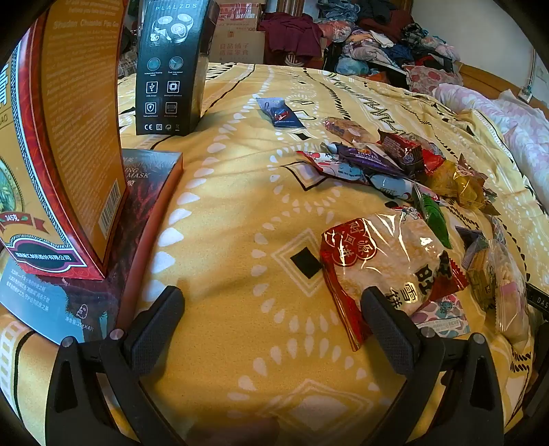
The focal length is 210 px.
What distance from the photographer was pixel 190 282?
0.350ft

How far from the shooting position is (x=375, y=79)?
1057 millimetres

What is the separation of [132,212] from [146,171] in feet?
0.15

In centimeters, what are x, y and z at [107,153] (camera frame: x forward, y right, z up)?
(8.3, -8.9, 4.0)

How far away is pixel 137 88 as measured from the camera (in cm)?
16.7

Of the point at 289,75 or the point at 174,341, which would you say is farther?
the point at 289,75

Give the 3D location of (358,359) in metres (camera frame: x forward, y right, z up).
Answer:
(0.086, 0.043, -0.067)

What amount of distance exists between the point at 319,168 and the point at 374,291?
0.11 meters

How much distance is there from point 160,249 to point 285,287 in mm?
79

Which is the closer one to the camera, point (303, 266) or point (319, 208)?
point (303, 266)

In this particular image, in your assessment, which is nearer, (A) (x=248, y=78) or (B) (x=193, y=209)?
(B) (x=193, y=209)

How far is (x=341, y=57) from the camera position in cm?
114.6

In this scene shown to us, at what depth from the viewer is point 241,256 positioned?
0.12m

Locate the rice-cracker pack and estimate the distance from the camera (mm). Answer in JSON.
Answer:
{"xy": [384, 264], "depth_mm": 115}

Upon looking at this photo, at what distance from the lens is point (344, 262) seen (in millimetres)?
118

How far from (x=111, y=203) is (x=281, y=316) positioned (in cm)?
11.4

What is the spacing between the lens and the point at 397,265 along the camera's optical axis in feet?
0.38

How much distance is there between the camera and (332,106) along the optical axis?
39.1 cm
